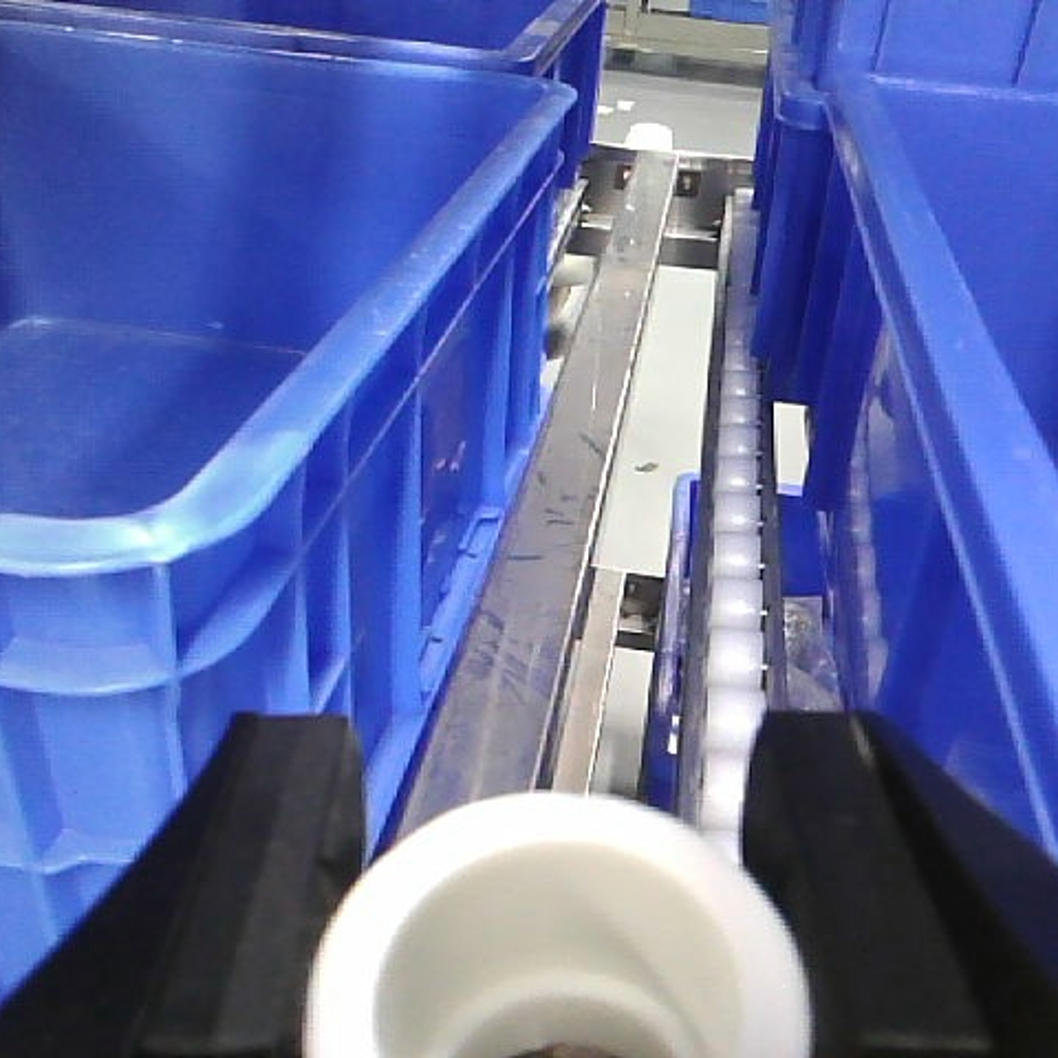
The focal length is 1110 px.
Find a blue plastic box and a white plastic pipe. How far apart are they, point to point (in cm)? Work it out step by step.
Blue plastic box: at (192, 375), depth: about 57.8 cm
White plastic pipe: at (536, 920), depth: about 9.5 cm
Gap in the image plane: about 21.0 cm
Depth gap = 57.8 - 9.5 = 48.3 cm
Distance = sqrt(gap in the image plane^2 + depth gap^2) = sqrt(21.0^2 + 48.3^2) = 52.7 cm
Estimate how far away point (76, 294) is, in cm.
60.9
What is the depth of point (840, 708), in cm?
38.1
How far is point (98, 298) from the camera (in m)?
0.610
